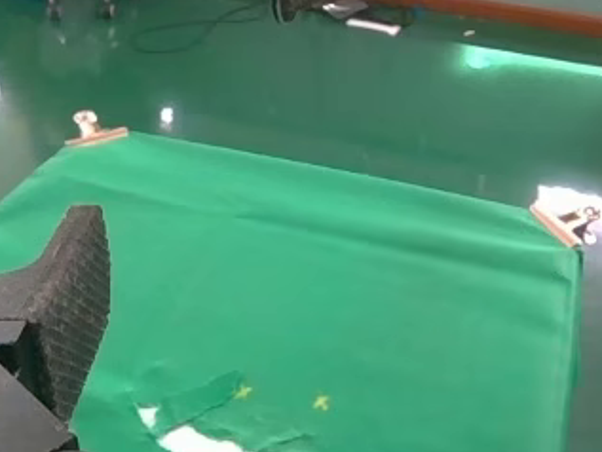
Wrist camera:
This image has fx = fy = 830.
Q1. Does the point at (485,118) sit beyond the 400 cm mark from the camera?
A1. Nope.

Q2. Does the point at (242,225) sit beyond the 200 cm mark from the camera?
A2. Nope.

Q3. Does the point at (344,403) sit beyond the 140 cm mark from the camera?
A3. Nope.

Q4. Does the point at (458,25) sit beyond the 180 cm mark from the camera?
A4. Yep.

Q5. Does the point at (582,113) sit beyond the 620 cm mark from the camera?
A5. Nope.

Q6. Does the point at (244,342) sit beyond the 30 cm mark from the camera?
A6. Yep.

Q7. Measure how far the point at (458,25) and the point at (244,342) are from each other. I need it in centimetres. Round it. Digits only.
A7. 277

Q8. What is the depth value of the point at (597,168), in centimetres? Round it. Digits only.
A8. 238

